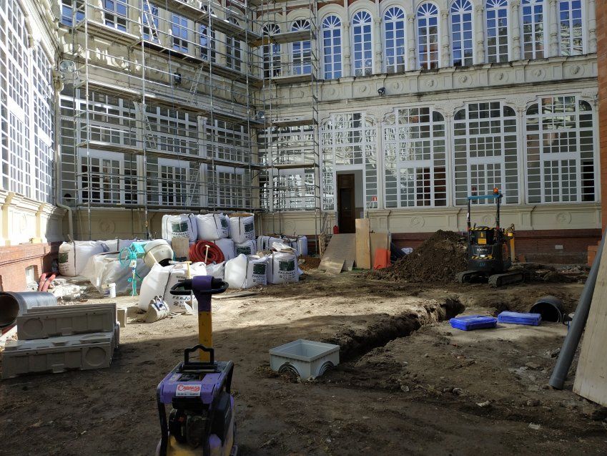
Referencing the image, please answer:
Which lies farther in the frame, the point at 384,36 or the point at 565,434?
the point at 384,36

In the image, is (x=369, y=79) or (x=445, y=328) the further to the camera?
(x=369, y=79)

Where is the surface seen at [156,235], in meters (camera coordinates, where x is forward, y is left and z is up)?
(15.73, 4.85, -0.26)

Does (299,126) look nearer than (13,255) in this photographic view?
No

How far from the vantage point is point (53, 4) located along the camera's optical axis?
44.5ft

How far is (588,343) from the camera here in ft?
14.0

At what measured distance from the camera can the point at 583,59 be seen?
678 inches

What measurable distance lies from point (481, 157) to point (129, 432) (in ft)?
56.5

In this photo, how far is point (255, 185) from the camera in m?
19.9

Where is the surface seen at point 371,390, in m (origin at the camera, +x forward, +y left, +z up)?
(4.57, -0.65, -1.56)

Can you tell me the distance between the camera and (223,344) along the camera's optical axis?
6.17 meters

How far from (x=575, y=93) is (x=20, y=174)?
17.9 m

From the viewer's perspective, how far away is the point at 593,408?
3.97m

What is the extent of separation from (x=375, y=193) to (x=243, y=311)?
37.5 feet

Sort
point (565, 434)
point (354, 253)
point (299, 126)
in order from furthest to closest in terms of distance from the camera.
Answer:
1. point (299, 126)
2. point (354, 253)
3. point (565, 434)

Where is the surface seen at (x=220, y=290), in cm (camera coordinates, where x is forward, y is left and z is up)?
(300, 52, -39)

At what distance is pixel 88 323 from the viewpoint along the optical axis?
218 inches

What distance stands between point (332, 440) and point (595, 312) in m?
2.70

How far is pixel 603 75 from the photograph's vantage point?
988cm

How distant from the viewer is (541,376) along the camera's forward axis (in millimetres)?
4820

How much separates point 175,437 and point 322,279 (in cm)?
1099

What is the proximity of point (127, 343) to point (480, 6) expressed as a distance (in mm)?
18090

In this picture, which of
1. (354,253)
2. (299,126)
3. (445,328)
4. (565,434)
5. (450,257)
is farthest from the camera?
(299,126)
